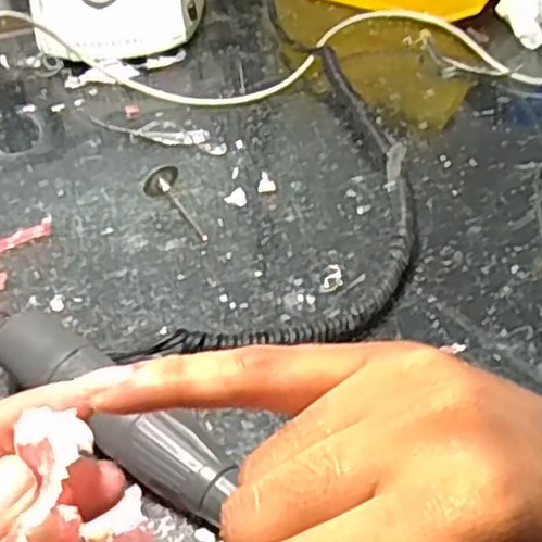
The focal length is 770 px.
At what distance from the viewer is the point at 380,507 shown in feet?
0.508

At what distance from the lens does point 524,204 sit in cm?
40.1

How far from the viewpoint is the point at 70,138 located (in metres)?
0.463

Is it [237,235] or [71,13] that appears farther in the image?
[71,13]

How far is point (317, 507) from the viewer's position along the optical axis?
0.166m

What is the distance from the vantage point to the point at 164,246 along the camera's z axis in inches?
15.28

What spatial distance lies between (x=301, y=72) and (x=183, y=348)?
24.8cm

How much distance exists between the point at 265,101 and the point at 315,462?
352mm

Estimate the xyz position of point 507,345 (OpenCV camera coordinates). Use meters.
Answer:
(0.103, 0.033, 0.330)

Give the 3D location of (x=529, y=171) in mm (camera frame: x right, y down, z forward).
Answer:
(145, -56, 422)

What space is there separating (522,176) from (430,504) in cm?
30.8

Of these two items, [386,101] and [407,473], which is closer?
[407,473]

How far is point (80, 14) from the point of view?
0.503 m

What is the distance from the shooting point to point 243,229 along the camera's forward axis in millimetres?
395

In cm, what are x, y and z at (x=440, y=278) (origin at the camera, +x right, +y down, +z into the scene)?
(8.1, 0.4, 36.3)

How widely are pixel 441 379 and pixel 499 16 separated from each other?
1.437 feet

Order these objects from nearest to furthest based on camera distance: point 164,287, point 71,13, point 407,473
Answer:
1. point 407,473
2. point 164,287
3. point 71,13

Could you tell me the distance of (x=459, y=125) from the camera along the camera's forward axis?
1.499 feet

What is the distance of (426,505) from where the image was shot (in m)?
0.150

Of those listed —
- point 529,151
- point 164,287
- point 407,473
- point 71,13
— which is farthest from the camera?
point 71,13

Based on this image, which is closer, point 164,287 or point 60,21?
point 164,287

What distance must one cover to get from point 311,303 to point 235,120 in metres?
0.164

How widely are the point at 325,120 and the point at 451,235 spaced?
0.128m
